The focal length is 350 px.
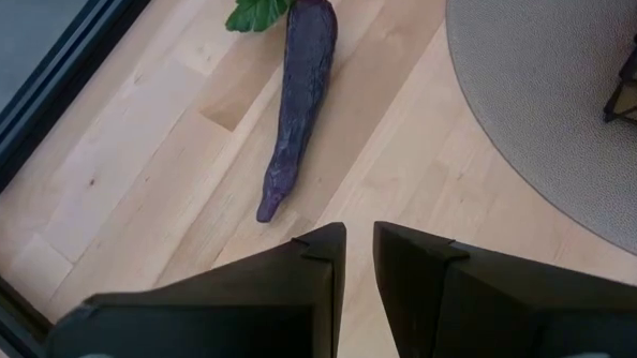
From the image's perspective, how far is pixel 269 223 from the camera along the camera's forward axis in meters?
0.244

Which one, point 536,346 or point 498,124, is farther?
point 498,124

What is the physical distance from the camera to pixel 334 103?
266 millimetres

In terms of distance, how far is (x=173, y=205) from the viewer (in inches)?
10.18

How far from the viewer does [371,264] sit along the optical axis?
0.225 metres

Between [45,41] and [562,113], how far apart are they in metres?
0.433

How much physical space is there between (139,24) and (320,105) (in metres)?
0.200

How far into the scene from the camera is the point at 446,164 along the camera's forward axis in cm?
23.8

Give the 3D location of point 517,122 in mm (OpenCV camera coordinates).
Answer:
(138, -39, 238)

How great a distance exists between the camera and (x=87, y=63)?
30.8cm

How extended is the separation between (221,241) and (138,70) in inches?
6.82

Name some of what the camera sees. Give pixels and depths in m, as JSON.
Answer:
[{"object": "purple eggplant", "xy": [299, 94], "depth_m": 0.243}]

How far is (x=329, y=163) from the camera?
25.1 cm

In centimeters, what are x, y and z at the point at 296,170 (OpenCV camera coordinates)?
(-1.5, -0.6, 24.3)

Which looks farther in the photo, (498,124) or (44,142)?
(44,142)

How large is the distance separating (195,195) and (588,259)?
0.866ft

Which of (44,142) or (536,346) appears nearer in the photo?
(536,346)

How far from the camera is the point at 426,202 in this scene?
0.762ft
